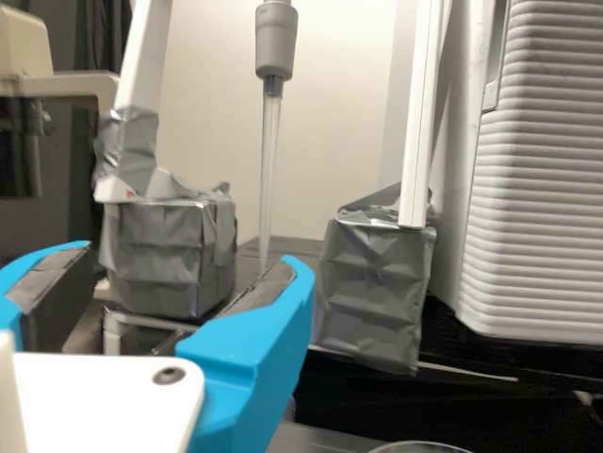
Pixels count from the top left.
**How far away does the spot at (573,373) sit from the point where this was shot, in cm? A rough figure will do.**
34 centimeters

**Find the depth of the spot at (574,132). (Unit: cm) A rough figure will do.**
27 centimeters

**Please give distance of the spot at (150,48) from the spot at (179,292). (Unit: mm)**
235 millimeters

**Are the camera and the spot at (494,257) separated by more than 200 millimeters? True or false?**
True

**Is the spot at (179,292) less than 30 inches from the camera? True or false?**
True

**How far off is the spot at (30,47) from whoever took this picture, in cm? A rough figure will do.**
44 centimeters

